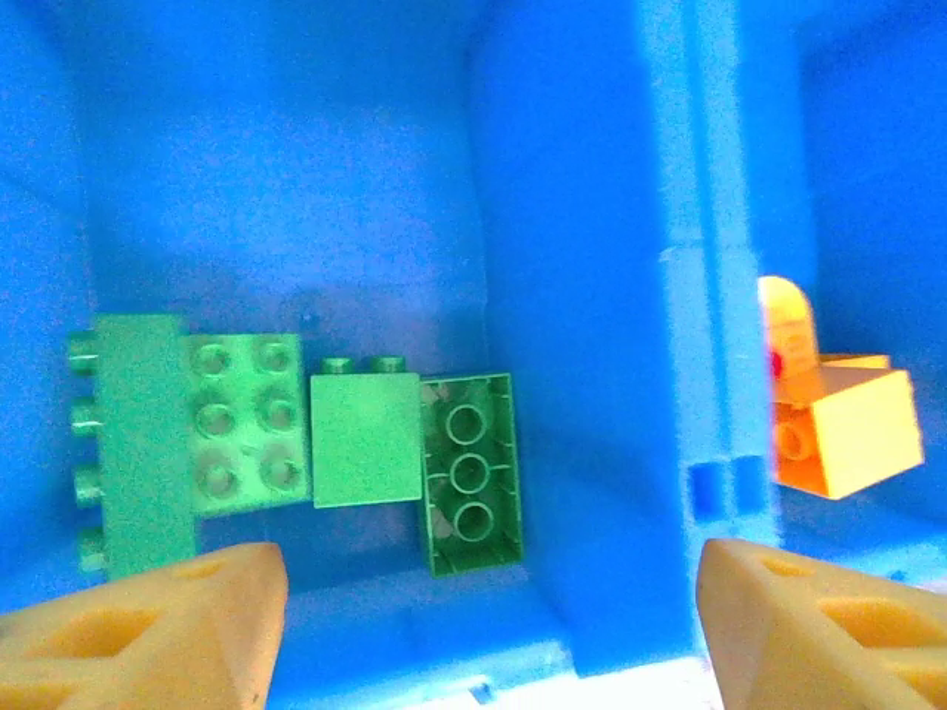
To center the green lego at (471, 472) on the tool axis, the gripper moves 0.6 cm left and 4.7 cm down.
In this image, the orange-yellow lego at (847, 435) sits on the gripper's right.
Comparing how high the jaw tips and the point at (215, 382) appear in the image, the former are lower.
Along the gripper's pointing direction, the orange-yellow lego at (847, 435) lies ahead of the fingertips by 8.4 cm.
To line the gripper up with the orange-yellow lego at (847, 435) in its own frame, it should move 11.2 cm right and 2.8 cm down.
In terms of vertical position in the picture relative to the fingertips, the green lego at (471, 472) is further up.
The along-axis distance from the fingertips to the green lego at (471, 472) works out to 9.0 cm.
